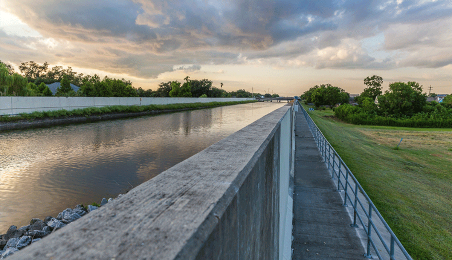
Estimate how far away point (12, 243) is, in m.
5.238
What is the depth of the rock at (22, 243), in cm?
522.7
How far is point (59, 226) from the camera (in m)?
5.977
